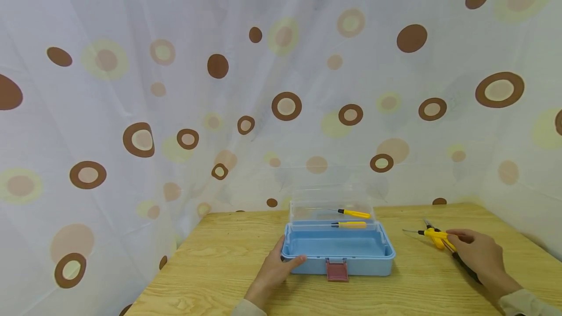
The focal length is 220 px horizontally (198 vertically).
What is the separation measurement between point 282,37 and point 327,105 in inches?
10.05

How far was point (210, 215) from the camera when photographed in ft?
2.948

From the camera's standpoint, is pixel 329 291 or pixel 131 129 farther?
pixel 131 129

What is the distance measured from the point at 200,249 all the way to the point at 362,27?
2.873ft

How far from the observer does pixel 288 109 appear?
715 millimetres

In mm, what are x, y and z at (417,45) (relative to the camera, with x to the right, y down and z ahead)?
(386, -344, 595)

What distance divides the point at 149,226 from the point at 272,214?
418 millimetres

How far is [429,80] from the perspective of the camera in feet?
2.021

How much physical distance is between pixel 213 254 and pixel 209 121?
467 mm

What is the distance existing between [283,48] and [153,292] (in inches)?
32.48

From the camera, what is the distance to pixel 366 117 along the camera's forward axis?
682 mm

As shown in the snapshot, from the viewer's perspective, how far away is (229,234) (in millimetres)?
752

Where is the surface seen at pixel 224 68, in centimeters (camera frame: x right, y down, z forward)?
(-15.5, -30.1, 65.4)

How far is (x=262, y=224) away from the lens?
2.605ft

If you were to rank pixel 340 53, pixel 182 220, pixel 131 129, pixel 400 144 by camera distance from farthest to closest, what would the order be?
1. pixel 182 220
2. pixel 400 144
3. pixel 340 53
4. pixel 131 129

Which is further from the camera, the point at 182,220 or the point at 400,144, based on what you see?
the point at 182,220

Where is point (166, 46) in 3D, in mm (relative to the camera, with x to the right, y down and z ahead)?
(-305, -349, 608)

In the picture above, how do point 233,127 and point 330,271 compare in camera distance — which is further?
point 233,127

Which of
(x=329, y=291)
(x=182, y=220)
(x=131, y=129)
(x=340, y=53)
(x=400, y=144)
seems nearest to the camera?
(x=329, y=291)

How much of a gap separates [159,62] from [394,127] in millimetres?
729

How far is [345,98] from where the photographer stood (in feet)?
2.208

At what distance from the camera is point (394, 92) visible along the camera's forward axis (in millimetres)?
643

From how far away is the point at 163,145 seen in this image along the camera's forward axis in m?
0.673
